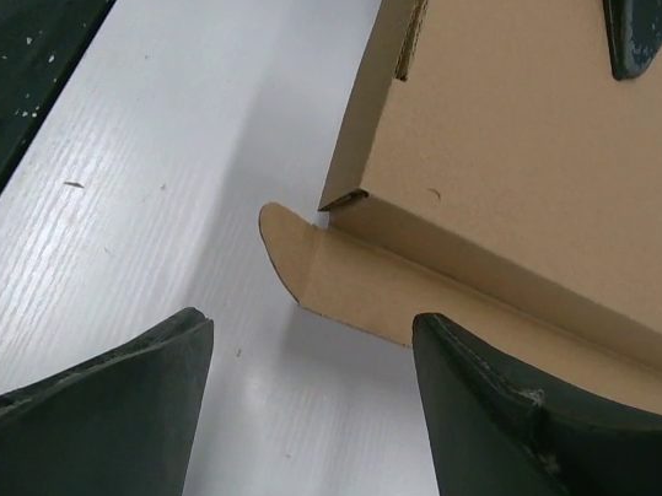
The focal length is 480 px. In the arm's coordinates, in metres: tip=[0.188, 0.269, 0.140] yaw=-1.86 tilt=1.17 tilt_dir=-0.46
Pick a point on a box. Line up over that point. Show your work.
Box: at (516, 192)
Where the gripper would land: (223, 353)
Gap right in the image ≈ 0.066 m
Gap up in the image ≈ 0.046 m
Image right, in the arm's axes = (cos(yaw), sin(yaw)) = (cos(-1.86), sin(-1.86)) = (-0.285, -0.958)
Image up, in the arm's axes = (-sin(yaw), cos(yaw)) = (0.958, -0.285)
Move = gap right · image right + gap up · image up = 0.066 · (-0.285, -0.958) + 0.046 · (0.958, -0.285) = (0.025, -0.076) m
New position = tip + move = (0.188, 0.269) + (0.025, -0.076) = (0.213, 0.193) m
Length of the move = √(0.025² + (-0.076)²) = 0.080 m
Already lined up (within 0.02 m)? 0.080 ≥ 0.02, so no
